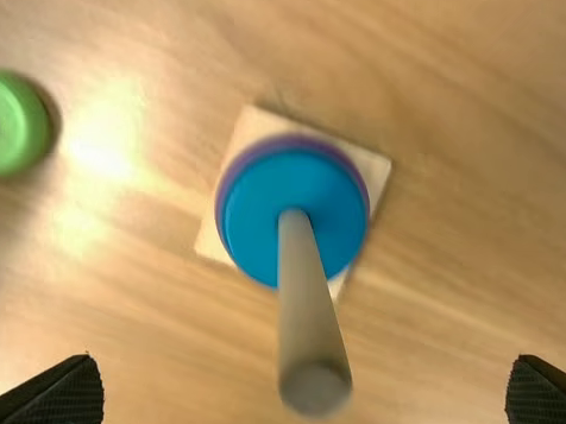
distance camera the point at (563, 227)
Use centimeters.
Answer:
approx. 27.0 centimeters
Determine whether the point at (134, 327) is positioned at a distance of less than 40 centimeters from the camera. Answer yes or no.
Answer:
yes
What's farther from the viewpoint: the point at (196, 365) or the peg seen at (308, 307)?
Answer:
the point at (196, 365)
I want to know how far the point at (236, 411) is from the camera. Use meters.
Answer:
approx. 0.296 meters
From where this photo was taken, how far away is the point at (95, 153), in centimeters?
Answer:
approx. 25.9 centimeters
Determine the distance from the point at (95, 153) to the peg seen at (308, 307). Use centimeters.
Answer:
approx. 19.6 centimeters
